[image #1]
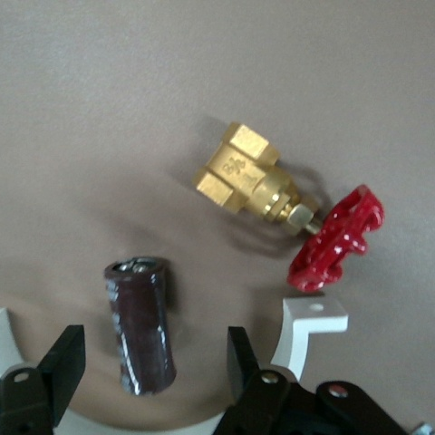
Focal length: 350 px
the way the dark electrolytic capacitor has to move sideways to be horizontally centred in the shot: right.
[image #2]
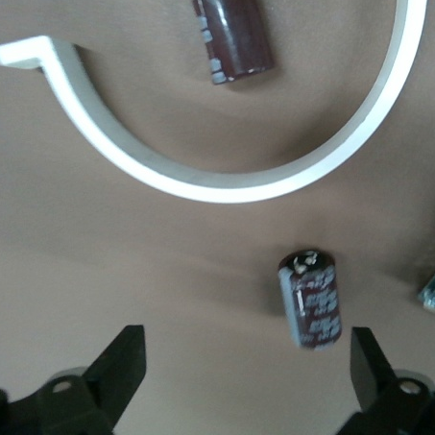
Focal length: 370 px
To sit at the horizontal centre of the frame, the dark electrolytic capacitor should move left.
